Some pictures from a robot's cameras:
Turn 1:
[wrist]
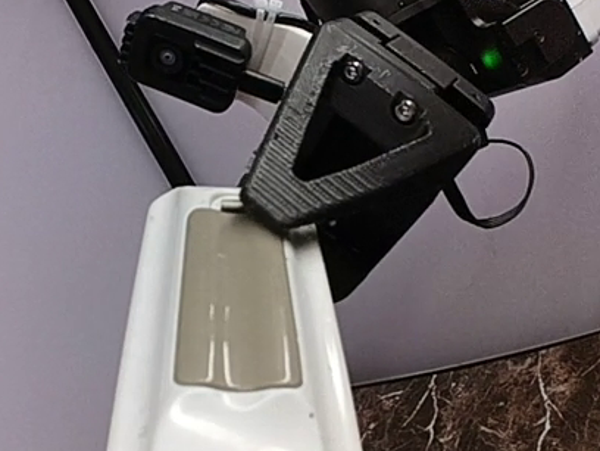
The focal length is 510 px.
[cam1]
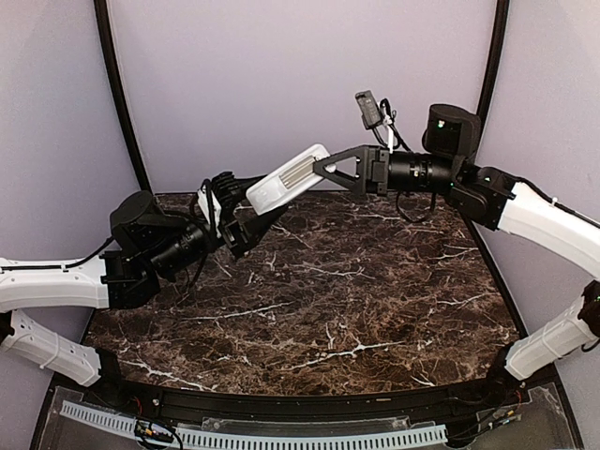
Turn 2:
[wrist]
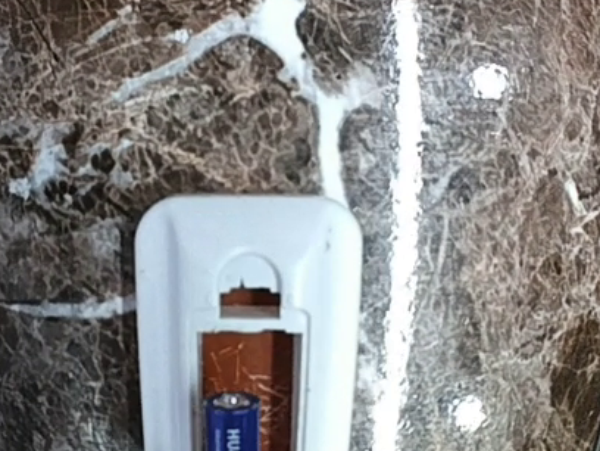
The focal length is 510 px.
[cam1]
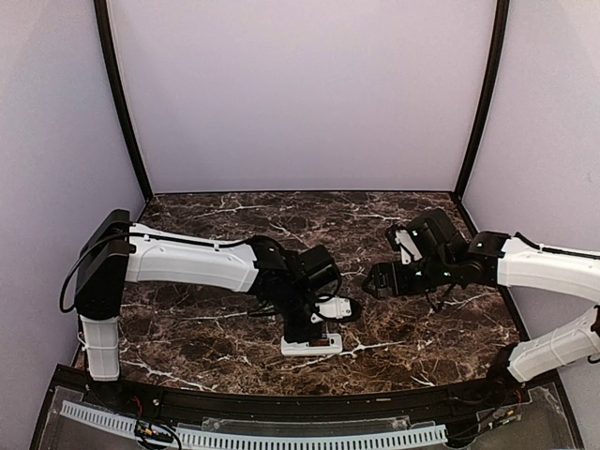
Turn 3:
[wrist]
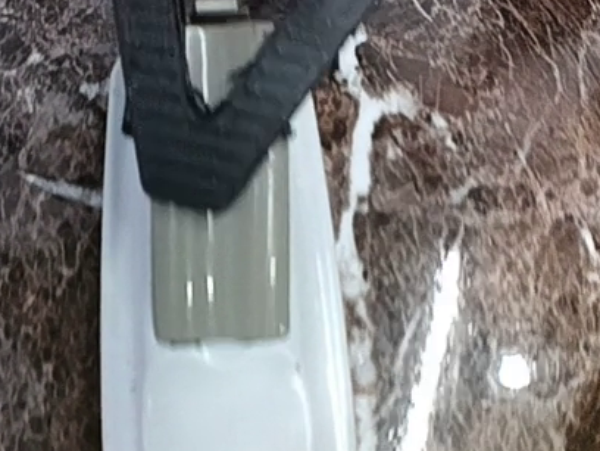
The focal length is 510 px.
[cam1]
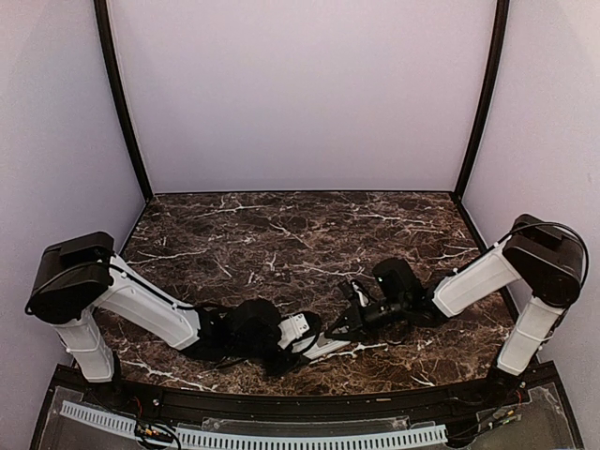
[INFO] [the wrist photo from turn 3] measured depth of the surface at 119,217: 3.9 inches
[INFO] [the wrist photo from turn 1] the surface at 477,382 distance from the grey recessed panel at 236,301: 26.6 inches
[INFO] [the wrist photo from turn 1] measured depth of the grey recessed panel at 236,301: 4.0 inches
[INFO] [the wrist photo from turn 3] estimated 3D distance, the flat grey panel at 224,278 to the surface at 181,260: 0.3 inches
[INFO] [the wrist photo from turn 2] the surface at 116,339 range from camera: 4.6 inches
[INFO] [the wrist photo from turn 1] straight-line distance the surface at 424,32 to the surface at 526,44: 2.2 inches
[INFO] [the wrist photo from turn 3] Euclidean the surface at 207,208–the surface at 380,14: 4.2 inches
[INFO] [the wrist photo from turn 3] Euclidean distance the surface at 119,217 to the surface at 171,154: 1.1 inches
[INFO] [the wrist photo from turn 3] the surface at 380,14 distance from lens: 6.1 inches
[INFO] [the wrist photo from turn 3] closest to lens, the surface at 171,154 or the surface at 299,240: the surface at 171,154
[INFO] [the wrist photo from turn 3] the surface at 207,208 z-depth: 3.2 inches
